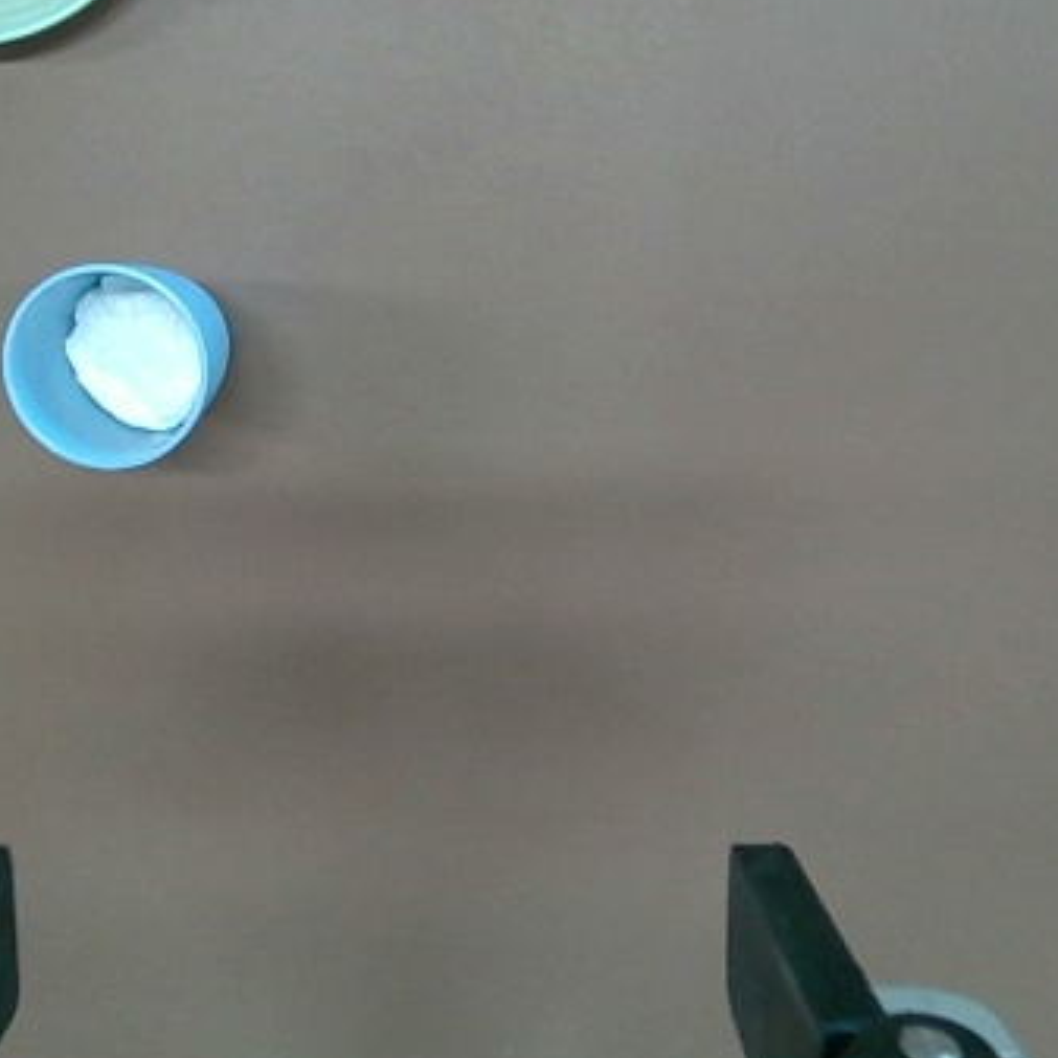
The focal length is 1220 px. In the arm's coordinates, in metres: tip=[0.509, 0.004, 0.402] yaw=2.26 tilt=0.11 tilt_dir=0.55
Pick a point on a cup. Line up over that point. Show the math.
Cup: at (54, 409)
Going straight down, the gripper lands at: (443, 374)
Gap right in the picture ~ -0.161 m
Gap up in the picture ~ -0.001 m
Picture right, in the arm's axes = (cos(yaw), sin(yaw)) = (cos(2.26), sin(2.26)) = (-0.636, 0.772)
Picture up, in the arm's axes = (-sin(yaw), cos(yaw)) = (-0.772, -0.636)
Move = gap right * picture right + gap up * picture up = -0.161 * (-0.636, 0.772) + (-0.001) * (-0.772, -0.636) = (0.103, -0.124) m
Target = tip + move = (0.509, 0.004) + (0.103, -0.124) = (0.612, -0.120) m
Distance to move = sqrt(0.103**2 + (-0.124)**2) = 0.161 m
Lined up to begin with (within 0.02 m)? 0.161 >= 0.02, so no
